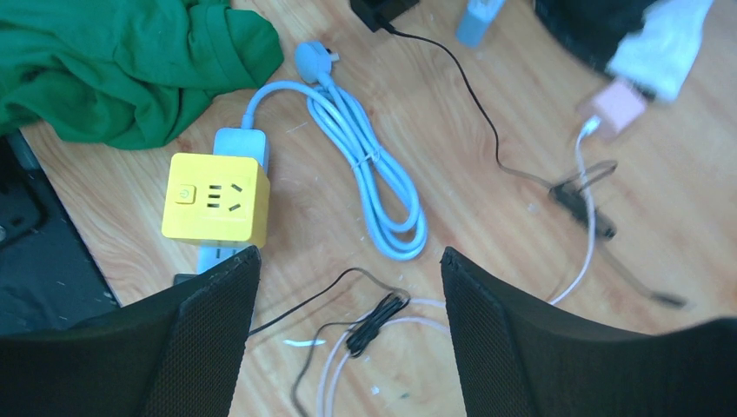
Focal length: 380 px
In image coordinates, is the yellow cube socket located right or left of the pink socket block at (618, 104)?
left
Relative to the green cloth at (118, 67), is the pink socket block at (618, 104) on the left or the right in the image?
right
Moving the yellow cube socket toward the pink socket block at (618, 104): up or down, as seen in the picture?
up
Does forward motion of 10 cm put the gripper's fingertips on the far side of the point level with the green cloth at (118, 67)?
nope
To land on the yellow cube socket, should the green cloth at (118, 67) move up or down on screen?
down
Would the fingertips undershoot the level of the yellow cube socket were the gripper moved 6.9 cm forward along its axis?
yep
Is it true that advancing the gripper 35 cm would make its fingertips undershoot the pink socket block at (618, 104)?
nope
